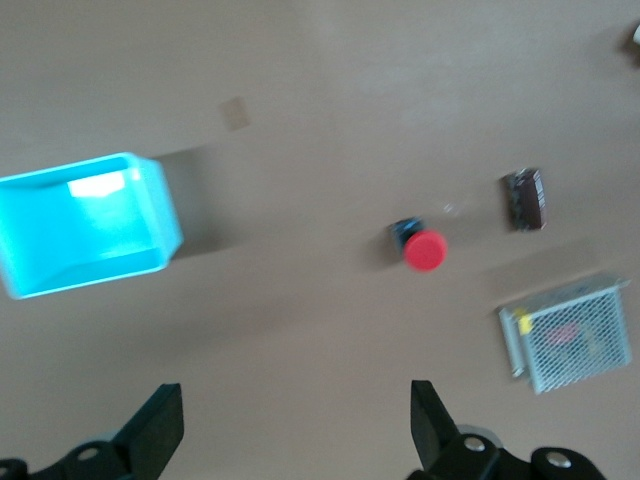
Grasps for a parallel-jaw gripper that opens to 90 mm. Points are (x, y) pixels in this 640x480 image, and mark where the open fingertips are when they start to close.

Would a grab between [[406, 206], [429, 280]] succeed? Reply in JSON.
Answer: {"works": true}

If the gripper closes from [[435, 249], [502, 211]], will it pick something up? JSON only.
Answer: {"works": false, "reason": "finger_hits_object"}

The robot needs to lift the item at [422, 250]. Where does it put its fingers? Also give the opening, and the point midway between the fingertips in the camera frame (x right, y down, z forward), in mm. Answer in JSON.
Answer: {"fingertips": [[396, 266], [438, 221]], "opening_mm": 59, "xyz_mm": [92, 0, 379]}

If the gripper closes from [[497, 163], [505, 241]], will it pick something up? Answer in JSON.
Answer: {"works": false, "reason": "misses"}

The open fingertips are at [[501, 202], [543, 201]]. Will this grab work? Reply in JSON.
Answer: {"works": true}

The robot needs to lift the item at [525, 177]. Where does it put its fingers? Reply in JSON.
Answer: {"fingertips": [[501, 203], [545, 195]]}

